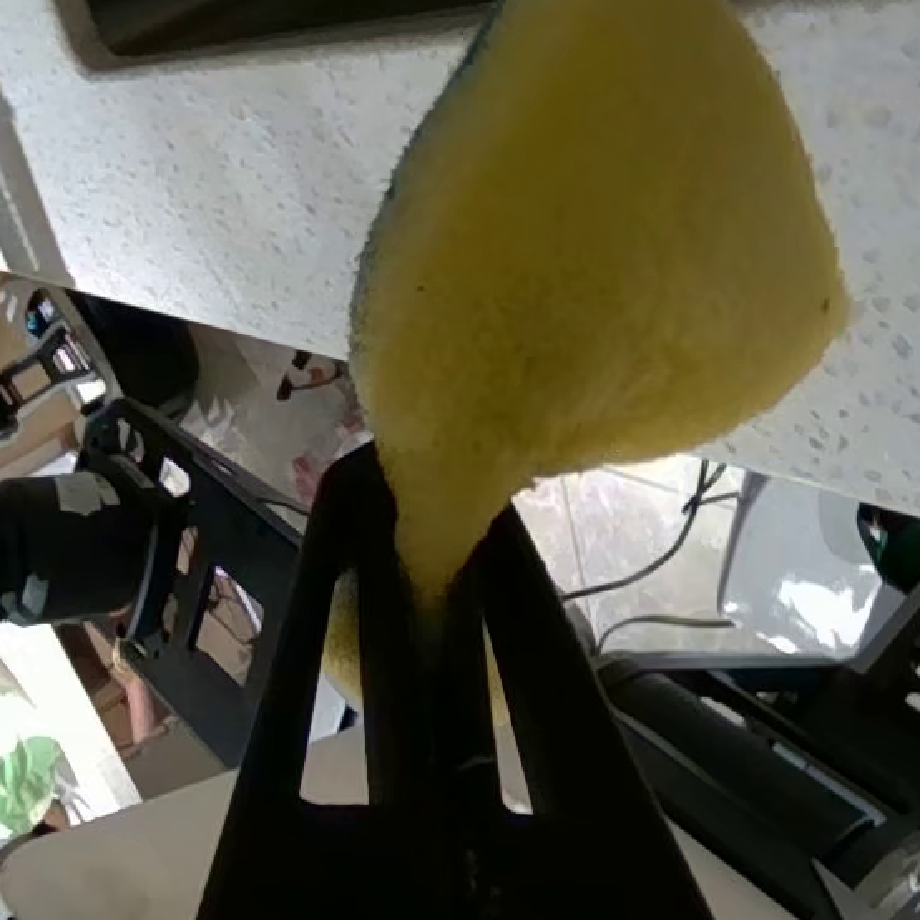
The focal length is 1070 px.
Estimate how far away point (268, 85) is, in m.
0.311
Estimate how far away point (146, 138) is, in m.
0.388
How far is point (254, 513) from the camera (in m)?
0.573
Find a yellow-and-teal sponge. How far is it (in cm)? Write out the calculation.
Position in the image: (585, 259)
Endpoints: (442, 91), (668, 455)
Apparent size = sqrt((668 - 442)**2 + (455 - 91)**2) = 428 px
Physical size ~ 4.5 cm
Distance = focal length * physical size / apparent size = 1070 * 4.5 / 428 = 11.2 cm
